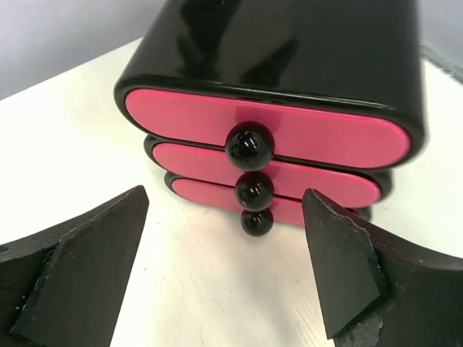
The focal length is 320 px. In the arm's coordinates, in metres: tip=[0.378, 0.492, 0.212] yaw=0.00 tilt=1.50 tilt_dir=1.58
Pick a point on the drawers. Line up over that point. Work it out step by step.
Drawers: pixel (318, 135)
Where the gripper would land: (245, 288)
Offset right in the picture ≈ 0.053 m
Offset up in the picture ≈ 0.050 m
Picture right, in the arm's axes = (cos(yaw), sin(yaw)) = (cos(0.00), sin(0.00)) = (1.000, 0.000)
Picture up, in the arm's axes = (-sin(yaw), cos(yaw)) = (0.000, 1.000)
Move = offset right × picture right + offset up × picture up = 0.053 × (1.000, 0.000) + 0.050 × (0.000, 1.000) = (0.053, 0.050) m
Target = tip + move = (0.378, 0.492) + (0.053, 0.050) = (0.431, 0.542) m
Length of the move = √(0.053² + 0.050²) = 0.073 m
Lined up before moving (within 0.02 m)? 0.073 ≥ 0.02, so no
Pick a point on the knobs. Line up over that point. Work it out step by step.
Knobs: pixel (256, 223)
Where the gripper would land: (245, 288)
Offset right in the picture ≈ 0.013 m
Offset up in the picture ≈ 0.045 m
Picture right, in the arm's axes = (cos(yaw), sin(yaw)) = (cos(0.00), sin(0.00)) = (1.000, 0.000)
Picture up, in the arm's axes = (-sin(yaw), cos(yaw)) = (0.000, 1.000)
Move = offset right × picture right + offset up × picture up = 0.013 × (1.000, 0.000) + 0.045 × (0.000, 1.000) = (0.013, 0.045) m
Target = tip + move = (0.378, 0.492) + (0.013, 0.045) = (0.391, 0.537) m
Length of the move = √(0.013² + 0.045²) = 0.047 m
Lined up before moving (within 0.02 m)? 0.047 ≥ 0.02, so no
